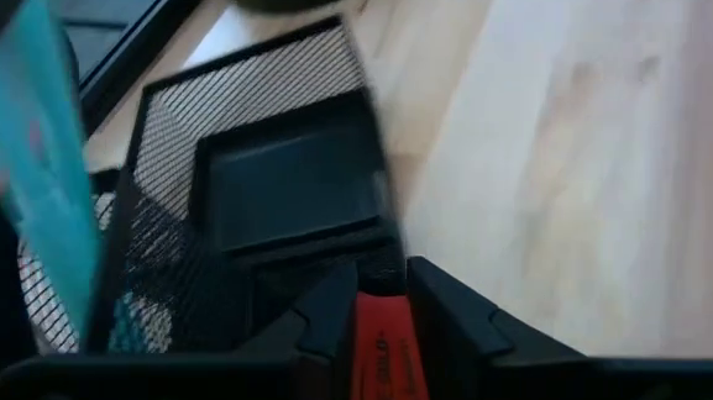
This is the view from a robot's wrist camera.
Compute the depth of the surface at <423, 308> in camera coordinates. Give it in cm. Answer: Close to 8.4 cm.
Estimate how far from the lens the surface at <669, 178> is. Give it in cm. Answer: It's roughly 15.5 cm from the lens.
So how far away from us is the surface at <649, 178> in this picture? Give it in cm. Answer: About 15.7 cm.
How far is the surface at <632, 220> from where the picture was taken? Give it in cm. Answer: That's 15.0 cm.
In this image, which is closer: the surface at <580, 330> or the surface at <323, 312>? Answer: the surface at <323, 312>
